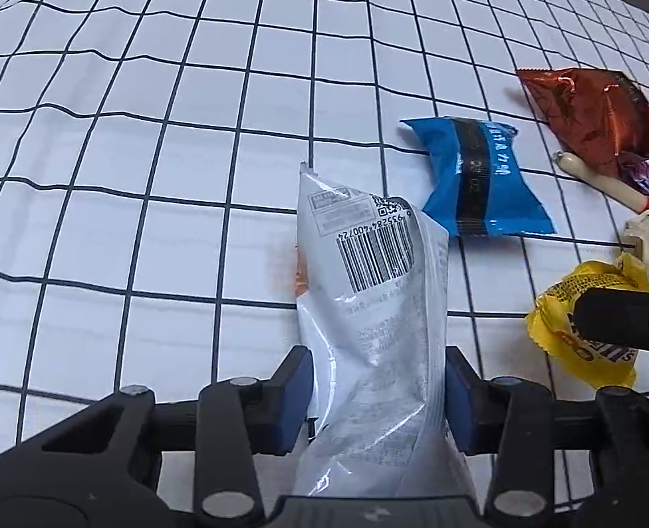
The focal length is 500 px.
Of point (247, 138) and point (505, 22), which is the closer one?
point (247, 138)

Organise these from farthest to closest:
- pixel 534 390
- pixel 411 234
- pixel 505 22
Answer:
1. pixel 505 22
2. pixel 411 234
3. pixel 534 390

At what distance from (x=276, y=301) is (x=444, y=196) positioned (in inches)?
3.45

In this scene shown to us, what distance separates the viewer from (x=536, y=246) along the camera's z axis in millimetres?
250

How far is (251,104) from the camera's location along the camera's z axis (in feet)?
0.837

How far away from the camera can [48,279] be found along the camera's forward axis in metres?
0.187

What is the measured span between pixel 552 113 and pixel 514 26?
4.75 inches

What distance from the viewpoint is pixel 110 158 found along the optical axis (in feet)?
0.723

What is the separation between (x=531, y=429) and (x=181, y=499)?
12.8cm

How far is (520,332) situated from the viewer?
223 millimetres

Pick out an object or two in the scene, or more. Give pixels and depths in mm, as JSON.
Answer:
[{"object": "checked tablecloth", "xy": [115, 128], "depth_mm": 229}, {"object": "silver-white snack bag", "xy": [374, 301], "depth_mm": 144}]

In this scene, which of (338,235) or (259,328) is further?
(259,328)

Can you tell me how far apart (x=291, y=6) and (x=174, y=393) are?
25.7 cm

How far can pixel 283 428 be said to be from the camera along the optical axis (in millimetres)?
100

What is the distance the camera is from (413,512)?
6.0 centimetres

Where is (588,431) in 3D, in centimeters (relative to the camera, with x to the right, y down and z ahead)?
(5.1, 3.4, 8.4)

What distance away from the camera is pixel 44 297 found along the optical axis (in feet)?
0.600

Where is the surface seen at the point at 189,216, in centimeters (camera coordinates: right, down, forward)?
(-6.1, -2.1, 21.6)
